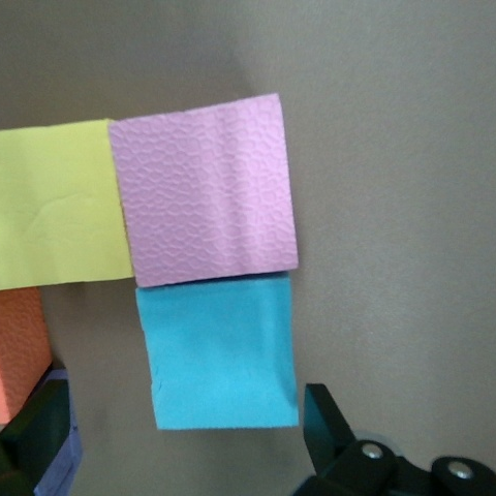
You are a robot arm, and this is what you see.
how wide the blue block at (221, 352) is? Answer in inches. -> 2.1 inches
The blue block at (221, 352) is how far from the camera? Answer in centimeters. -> 15.0 centimeters
